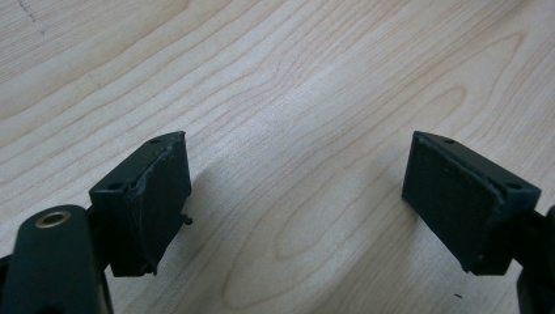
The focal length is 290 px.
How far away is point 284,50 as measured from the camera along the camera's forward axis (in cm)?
12.9

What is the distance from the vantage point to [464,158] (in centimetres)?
6.9

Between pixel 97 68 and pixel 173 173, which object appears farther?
pixel 97 68

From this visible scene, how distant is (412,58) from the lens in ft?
0.419

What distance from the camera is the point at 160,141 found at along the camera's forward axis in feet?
0.269

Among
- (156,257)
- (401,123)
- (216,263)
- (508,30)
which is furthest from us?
(508,30)

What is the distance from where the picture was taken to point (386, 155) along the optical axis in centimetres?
10.7

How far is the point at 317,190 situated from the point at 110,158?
3.06 inches

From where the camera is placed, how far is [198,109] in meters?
0.115

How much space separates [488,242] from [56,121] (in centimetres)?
14.7

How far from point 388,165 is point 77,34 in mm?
150

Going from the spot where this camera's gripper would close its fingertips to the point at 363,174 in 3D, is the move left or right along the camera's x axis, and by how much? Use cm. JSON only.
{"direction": "right", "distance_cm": 2.7}

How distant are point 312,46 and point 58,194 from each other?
0.117 meters

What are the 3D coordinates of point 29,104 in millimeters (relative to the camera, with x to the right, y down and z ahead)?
(-102, -22, 116)

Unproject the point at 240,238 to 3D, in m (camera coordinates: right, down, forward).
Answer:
(-0.012, 0.027, 0.094)

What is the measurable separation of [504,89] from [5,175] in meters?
0.200

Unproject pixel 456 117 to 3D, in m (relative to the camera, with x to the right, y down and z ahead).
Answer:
(0.073, -0.016, 0.115)

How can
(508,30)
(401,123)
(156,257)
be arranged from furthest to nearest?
1. (508,30)
2. (401,123)
3. (156,257)

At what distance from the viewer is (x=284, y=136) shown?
11.0cm

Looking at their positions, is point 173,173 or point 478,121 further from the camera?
point 478,121

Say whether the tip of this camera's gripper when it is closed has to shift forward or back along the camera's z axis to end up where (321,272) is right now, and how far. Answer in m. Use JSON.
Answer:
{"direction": "back", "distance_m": 0.018}

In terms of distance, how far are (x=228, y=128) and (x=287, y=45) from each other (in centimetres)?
5.0

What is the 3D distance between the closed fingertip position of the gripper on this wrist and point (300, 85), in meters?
0.029

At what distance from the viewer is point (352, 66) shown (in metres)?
0.125

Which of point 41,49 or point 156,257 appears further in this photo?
point 41,49

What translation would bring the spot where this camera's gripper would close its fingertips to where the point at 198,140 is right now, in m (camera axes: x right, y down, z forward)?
(-0.035, -0.002, 0.002)

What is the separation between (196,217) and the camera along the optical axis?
3.82 inches
